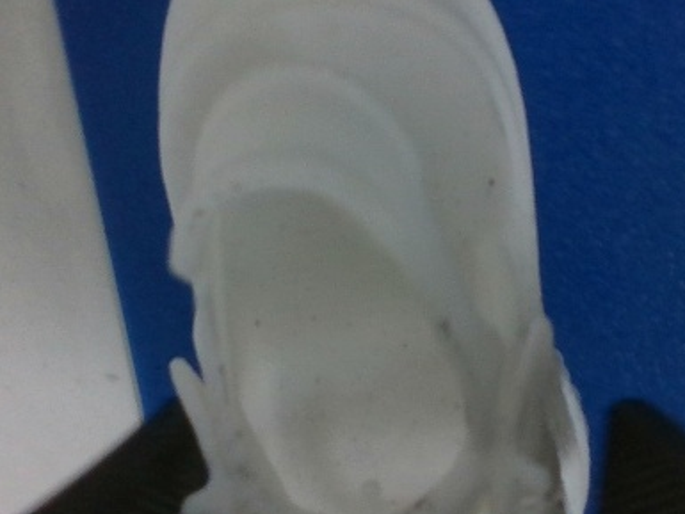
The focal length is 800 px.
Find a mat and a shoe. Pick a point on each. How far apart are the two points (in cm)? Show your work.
Mat: at (641, 155), depth: about 12.4 cm
Shoe: at (340, 299), depth: about 12.8 cm
Difference across the image: about 5.1 cm
Depth difference = 12.8 - 12.4 = 0.4 cm
Straight-line distance = sqrt(difference across the image^2 + depth difference^2) = sqrt(5.1^2 + 0.4^2) = 5.1 cm
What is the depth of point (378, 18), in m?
0.116
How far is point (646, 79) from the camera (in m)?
0.119
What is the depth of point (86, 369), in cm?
15.0
